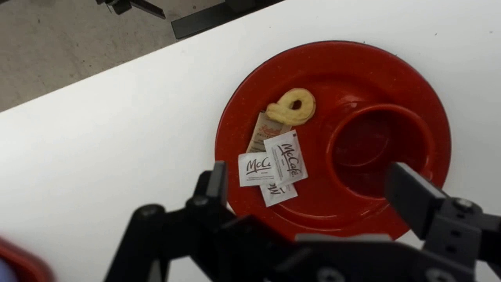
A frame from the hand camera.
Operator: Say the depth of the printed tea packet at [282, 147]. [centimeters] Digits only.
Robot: 34.3
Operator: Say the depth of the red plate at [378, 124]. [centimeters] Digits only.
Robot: 31.6
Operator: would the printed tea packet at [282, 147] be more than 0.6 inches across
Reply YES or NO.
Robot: YES
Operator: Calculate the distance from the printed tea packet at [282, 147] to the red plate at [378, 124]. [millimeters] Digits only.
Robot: 109
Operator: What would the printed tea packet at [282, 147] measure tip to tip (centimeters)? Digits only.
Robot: 6.0
